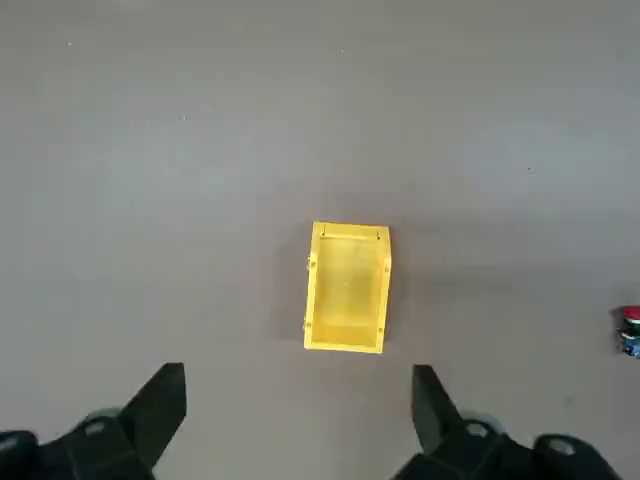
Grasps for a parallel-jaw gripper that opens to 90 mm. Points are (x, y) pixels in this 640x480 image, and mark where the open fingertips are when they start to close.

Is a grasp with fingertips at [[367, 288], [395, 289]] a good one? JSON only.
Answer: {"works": true}

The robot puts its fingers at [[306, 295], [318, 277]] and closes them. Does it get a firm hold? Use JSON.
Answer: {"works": false, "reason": "too_narrow"}

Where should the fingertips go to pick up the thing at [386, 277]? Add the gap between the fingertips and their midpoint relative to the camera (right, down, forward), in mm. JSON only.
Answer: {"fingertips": [[370, 289], [392, 291]], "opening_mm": 31, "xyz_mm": [86, 65, 562]}

